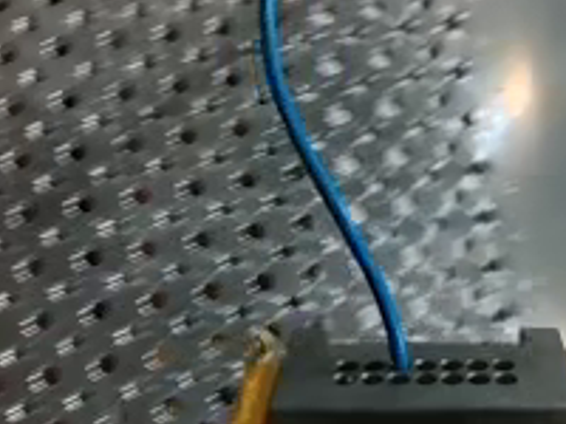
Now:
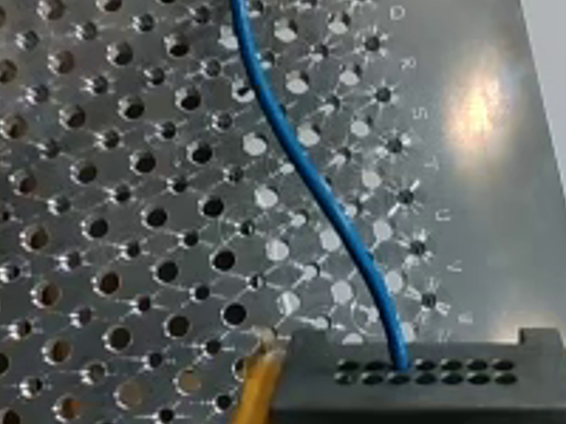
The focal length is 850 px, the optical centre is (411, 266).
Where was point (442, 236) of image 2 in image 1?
[509, 206]
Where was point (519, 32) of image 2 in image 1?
out of view
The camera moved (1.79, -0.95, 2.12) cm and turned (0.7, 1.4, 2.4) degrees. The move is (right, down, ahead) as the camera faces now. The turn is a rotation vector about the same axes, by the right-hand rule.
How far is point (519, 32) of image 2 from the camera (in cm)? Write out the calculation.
In image 1: out of view, so can't triangulate
Estimated depth ~ 33.3 cm
